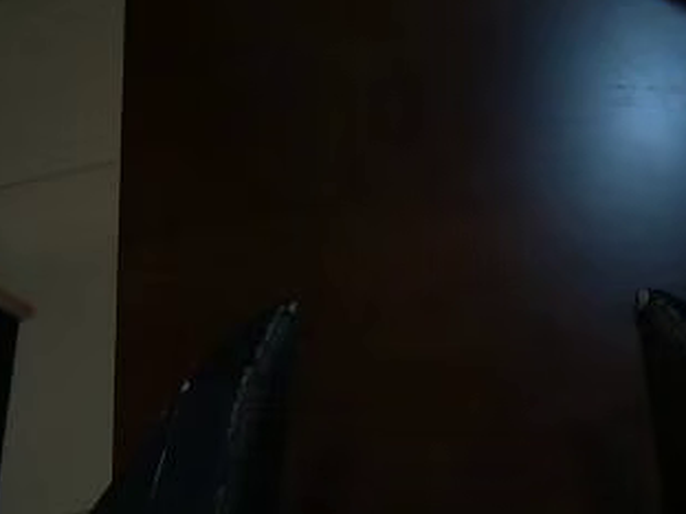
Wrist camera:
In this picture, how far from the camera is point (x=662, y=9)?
Approx. 0.229 meters
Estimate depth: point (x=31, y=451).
Approx. 0.910 meters
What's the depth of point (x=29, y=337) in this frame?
Approx. 0.989 meters
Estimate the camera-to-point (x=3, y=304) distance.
Approx. 0.979 meters
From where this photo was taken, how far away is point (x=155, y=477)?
Approx. 0.076 meters
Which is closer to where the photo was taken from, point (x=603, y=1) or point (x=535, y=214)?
Point (x=535, y=214)
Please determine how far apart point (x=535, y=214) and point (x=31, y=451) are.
Approx. 0.839 meters
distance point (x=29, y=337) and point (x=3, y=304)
Approx. 0.045 meters
